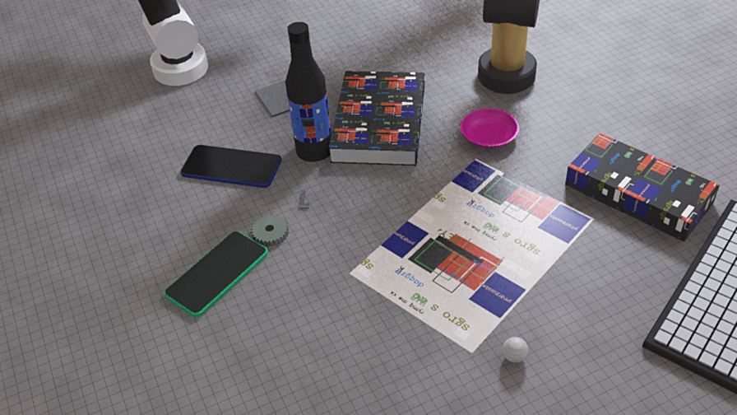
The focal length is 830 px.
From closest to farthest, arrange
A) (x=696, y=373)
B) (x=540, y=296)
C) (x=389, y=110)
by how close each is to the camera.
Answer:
(x=696, y=373), (x=540, y=296), (x=389, y=110)

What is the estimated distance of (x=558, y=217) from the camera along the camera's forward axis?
1.21 meters

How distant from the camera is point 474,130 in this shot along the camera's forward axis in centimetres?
135.1

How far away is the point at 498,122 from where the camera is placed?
4.461ft

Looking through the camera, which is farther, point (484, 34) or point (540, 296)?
point (484, 34)

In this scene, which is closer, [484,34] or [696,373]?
[696,373]

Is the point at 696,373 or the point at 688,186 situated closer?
the point at 696,373

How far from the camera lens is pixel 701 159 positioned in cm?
128.2

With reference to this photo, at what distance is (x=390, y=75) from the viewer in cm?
142.3

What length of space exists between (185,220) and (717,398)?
2.513ft

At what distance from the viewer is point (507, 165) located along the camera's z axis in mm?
1295

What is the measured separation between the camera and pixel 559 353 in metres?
1.05

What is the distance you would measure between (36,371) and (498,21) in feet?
2.81

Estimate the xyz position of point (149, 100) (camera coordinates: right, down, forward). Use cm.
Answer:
(-38.4, -18.8, 146.3)

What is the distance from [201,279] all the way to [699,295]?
66.6 cm

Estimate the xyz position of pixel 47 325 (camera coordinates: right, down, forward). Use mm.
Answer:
(-434, 160, 1128)

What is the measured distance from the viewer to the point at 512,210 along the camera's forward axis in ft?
4.03

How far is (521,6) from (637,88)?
0.26 m

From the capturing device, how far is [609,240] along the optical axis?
1177mm

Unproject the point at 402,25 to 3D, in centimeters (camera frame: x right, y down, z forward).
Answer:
(6.5, -34.5, 158.0)

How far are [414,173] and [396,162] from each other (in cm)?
3.6

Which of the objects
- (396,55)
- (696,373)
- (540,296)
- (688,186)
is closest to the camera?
(696,373)

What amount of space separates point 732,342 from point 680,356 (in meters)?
0.07
